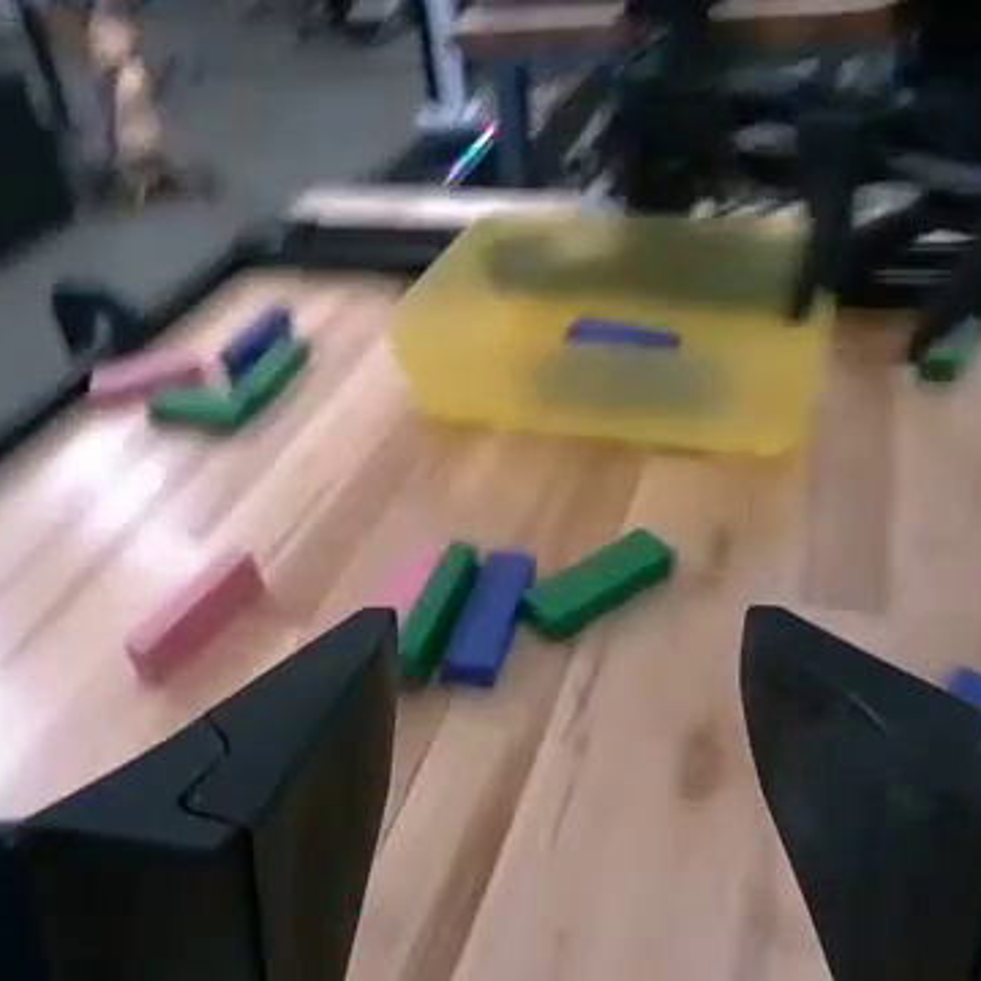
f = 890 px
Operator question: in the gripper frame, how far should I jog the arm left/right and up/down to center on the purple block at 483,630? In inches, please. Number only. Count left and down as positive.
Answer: (0.7, 5.4)
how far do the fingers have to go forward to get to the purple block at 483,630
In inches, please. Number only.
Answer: 10.2
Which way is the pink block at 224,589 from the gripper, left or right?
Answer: left
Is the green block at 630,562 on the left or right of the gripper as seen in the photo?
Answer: right
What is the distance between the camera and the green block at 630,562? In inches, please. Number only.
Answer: 16.8
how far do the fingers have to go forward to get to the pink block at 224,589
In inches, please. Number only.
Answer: 11.7
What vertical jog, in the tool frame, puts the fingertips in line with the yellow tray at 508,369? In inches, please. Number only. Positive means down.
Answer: 2.0
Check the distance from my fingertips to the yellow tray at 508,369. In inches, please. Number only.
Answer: 16.6
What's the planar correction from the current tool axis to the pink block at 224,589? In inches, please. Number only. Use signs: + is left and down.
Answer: (5.8, 5.3)
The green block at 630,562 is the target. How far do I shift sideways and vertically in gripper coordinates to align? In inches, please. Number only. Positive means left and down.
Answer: (-2.0, 4.7)
